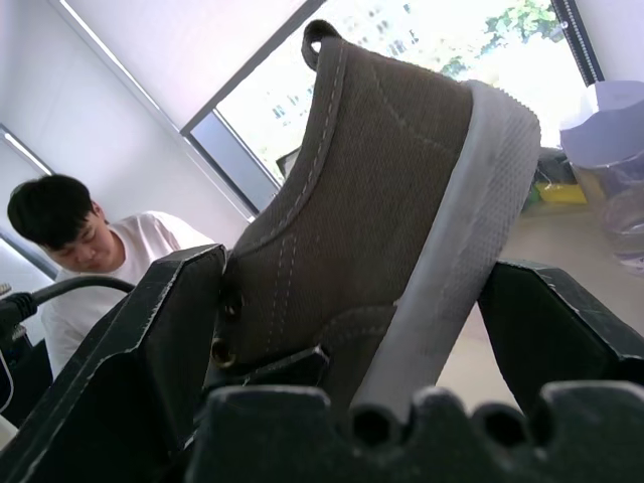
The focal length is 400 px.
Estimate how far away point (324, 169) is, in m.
0.092
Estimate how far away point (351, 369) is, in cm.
9.4
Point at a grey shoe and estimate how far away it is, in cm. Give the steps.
Location: (378, 240)
Edge pixels: (323, 386), (430, 72)
Span in the image = sqrt((430 - 323)**2 + (386 - 72)**2) = 332 px
Actual span ~ 7.8 cm
Depth = focal length * actual span / span in the image = 400 * 7.8 / 332 = 9.4 cm
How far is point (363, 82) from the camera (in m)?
0.090
